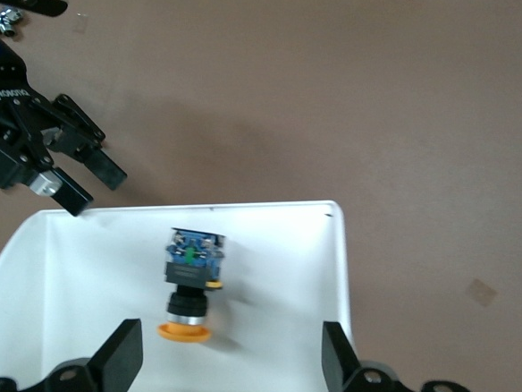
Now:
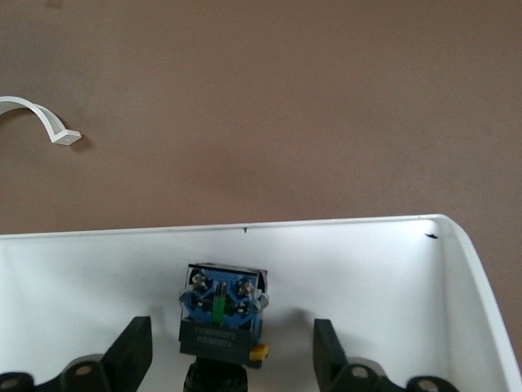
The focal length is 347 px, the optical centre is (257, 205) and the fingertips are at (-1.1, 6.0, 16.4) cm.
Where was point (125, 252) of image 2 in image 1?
[132, 222]
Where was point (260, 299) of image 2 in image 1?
[217, 252]
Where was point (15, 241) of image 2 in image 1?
[58, 214]
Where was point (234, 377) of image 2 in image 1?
[199, 297]
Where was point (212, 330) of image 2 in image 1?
[184, 267]
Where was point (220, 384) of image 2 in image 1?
[190, 300]
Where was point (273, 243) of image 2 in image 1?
[227, 218]
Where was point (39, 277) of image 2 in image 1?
[77, 240]
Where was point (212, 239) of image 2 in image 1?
[189, 214]
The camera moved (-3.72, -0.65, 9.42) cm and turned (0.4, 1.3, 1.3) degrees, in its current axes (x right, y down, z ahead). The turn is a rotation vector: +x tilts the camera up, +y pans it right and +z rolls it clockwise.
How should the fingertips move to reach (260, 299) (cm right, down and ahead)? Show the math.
Match in image 1: (217, 252)
Lens distortion: small
With the camera's turn undone = (217, 252) rotated by (-0.4, -1.3, -1.3) degrees = (210, 256)
Disparity in x = 210 - 260 = -50 px
Pixels from centre = 210 - 257 = -47 px
Depth = (focal length × move right - pixels from centre × move ahead) / disparity = (347 × (-3.72) - (-47) × 9.42) / (-50) = (-1290.84 - (-442.74)) / (-50) = -848.1 / (-50) = 17.0 cm
Right of the camera = (x - centre x) × depth / focal length = (260 - 257) × 17.0 / 347 = 0.1 cm
Down from the camera = (y - centre y) × depth / focal length = (299 - 205) × 17.0 / 347 = 4.6 cm
From the fingertips = (right, down, depth) - fingertips = (0.1, 4.6, 17.0) - (-1.1, 6.0, 16.4) = (1.2, -1.4, 0.6) cm
Between the fingers? maybe
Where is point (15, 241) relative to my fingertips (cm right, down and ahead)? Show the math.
Match in image 1: (58, 214)
Lens distortion: small
With the camera's turn undone = (58, 214) rotated by (-0.4, -1.3, -1.3) degrees = (48, 221)
Disparity in x = 48 - 15 = 33 px
Pixels from centre = 48 - 257 = -209 px
Depth = (focal length × move right - pixels from centre × move ahead) / disparity = (347 × (-3.72) - (-209) × 9.42) / 33 = (-1290.84 - (-1968.78)) / 33 = 677.94 / 33 = 20.5 cm
Right of the camera ≈ -14.5 cm
Down from the camera ≈ 2.1 cm
From the fingertips = (right, down, depth) - fingertips = (-14.5, 2.1, 20.5) - (-1.1, 6.0, 16.4) = (-13.4, -3.9, 4.1) cm
Between the fingers? no
